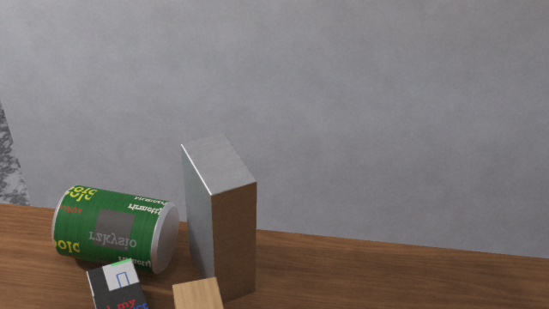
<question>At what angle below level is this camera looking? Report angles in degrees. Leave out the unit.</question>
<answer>40</answer>
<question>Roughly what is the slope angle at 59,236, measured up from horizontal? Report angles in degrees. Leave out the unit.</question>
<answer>69</answer>
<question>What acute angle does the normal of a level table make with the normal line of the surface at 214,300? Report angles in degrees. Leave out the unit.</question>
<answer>0</answer>
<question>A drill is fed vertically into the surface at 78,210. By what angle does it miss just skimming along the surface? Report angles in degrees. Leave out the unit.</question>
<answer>67</answer>
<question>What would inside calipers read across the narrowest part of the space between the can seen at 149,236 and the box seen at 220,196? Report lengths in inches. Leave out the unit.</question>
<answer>0.6</answer>
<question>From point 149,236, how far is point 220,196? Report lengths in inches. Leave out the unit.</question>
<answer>4.5</answer>
